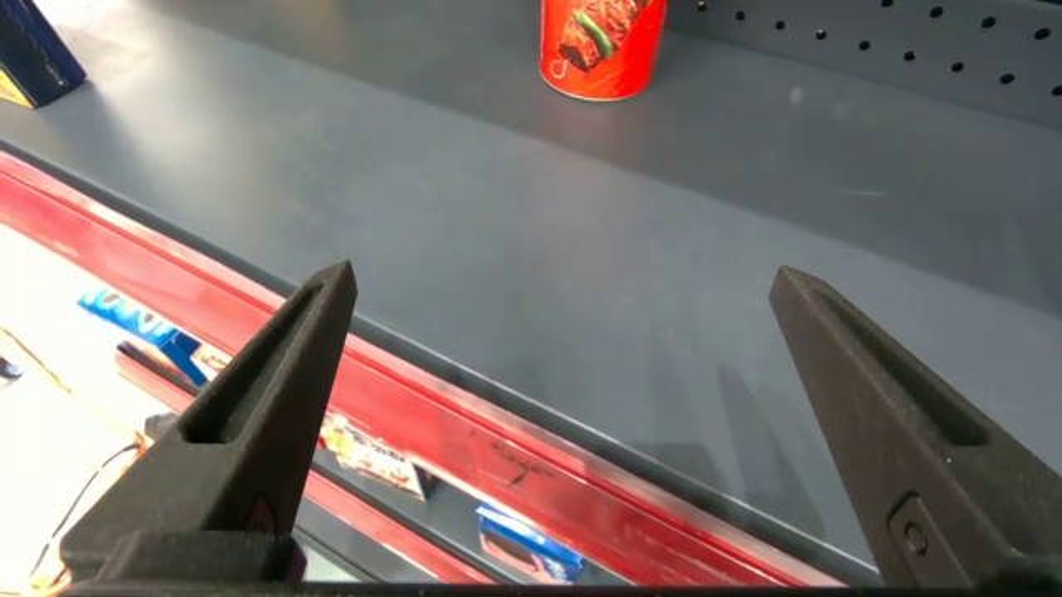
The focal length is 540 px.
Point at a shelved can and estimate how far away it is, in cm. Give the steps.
Pixel: (599, 32)
Opposite edges: (541, 50), (656, 50)
Apparent size = 656 − 541 = 115 px
Real size ≈ 6.5 cm
Depth = focal length × real size / apparent size = 540 × 6.5 / 115 = 30.5 cm
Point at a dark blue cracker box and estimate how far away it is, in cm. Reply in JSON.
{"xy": [42, 72], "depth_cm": 29.2}
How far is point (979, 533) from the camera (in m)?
0.065
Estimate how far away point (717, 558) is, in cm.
18.6
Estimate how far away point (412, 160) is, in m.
0.285
